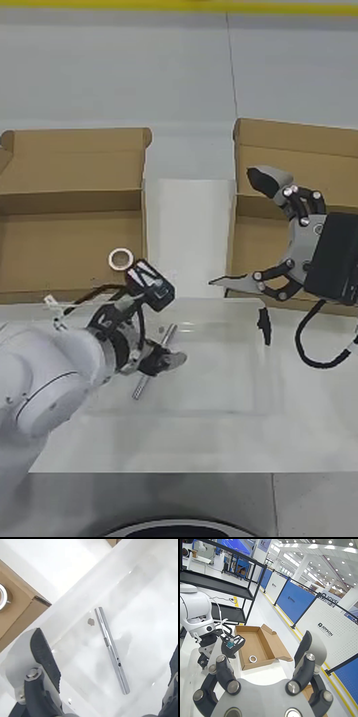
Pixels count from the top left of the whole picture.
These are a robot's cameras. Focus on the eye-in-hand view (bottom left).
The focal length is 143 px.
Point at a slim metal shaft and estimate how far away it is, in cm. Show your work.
Position in the image: (111, 650)
Edges: (97, 607), (127, 694)
Apparent span = √((127 − 97)² + (694 − 607)²) = 92 px
Actual span ≈ 15.6 cm
Distance = focal length × actual span ÷ apparent span = 143 × 15.6 ÷ 92 = 24.2 cm
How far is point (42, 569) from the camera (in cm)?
24.8
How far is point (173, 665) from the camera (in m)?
0.107
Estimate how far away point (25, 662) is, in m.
0.090
